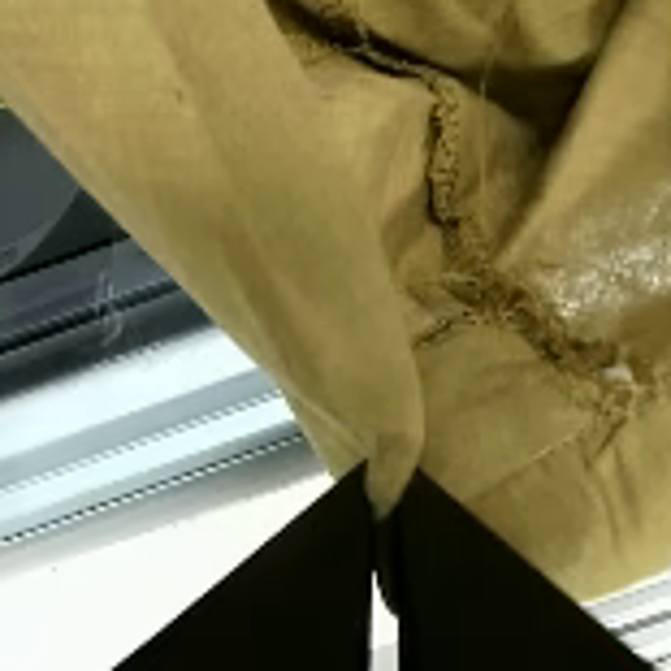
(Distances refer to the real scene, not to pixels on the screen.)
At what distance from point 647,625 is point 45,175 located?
0.614 feet

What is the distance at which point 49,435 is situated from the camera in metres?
0.232

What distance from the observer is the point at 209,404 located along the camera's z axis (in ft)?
0.762

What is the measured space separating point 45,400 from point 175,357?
0.030 m

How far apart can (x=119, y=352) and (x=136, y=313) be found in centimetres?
1.0

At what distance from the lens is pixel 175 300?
8.64 inches

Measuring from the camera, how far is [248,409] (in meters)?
0.234

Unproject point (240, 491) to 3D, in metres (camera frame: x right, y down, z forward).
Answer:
(-0.022, 0.036, 0.243)

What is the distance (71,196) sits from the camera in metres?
0.207

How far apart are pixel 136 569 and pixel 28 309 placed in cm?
7.3

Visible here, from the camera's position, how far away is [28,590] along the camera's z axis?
0.829 feet

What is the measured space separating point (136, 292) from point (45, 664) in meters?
0.108

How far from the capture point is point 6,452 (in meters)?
0.233

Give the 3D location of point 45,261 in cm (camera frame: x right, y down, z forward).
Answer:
(-5.9, -1.5, 21.3)

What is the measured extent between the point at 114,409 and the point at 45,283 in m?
0.033

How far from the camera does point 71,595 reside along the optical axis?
255 mm

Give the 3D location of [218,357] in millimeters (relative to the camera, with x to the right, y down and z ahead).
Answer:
(-25, 5, 227)

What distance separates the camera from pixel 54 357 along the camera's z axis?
0.223 meters
